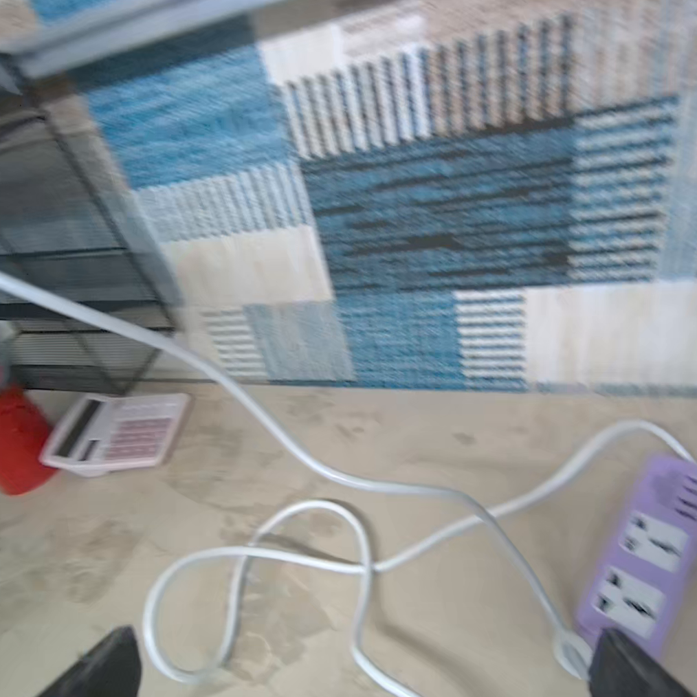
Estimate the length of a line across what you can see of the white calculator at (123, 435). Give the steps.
Actual span ≈ 15.8 cm
Edges: (51, 435), (176, 435)
Span in the image = 176 − 51 = 125 px
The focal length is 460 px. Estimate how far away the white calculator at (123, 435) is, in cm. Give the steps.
Depth = focal length × actual span ÷ span in the image = 460 × 15.8 ÷ 125 = 58.1 cm
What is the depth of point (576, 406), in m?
0.477
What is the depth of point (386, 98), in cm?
39.6
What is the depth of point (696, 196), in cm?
36.8
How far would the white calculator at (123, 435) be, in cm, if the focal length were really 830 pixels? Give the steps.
Depth = focal length × actual span ÷ span in the image = 830 × 15.8 ÷ 125 = 104.9 cm
